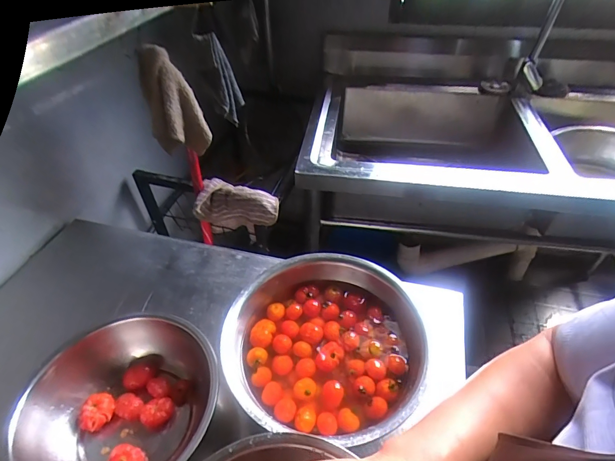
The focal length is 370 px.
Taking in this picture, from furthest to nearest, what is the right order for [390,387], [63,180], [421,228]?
1. [421,228]
2. [63,180]
3. [390,387]

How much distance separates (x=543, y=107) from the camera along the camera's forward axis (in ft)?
3.98

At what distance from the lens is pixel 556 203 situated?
2.683 ft

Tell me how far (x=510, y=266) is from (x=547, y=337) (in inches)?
58.01

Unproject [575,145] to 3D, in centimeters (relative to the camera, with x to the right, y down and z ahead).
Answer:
(86.8, -27.5, 118.3)

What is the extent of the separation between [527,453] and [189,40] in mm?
742

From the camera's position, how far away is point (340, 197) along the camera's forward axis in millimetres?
964

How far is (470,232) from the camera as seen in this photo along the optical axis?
101.3cm

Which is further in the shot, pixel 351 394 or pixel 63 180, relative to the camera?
pixel 63 180

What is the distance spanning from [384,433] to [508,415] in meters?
0.13

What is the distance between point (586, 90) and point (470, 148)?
0.46 meters

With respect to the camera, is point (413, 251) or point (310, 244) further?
point (413, 251)

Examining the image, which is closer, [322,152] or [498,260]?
[322,152]

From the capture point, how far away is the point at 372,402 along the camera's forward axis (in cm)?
43.0

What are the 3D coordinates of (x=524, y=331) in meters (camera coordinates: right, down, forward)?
(0.882, 0.412, 1.484)

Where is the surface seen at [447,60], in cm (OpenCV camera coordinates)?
(42.7, -51.6, 111.1)

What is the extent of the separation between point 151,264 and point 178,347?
8.09 inches

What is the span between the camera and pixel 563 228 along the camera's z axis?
0.96m

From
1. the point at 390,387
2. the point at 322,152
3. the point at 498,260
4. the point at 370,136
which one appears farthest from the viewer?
the point at 498,260

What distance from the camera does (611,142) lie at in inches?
46.34

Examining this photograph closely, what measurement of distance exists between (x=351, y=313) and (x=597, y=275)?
1.75 metres

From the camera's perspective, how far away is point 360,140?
1289mm

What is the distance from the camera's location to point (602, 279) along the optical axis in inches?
66.42
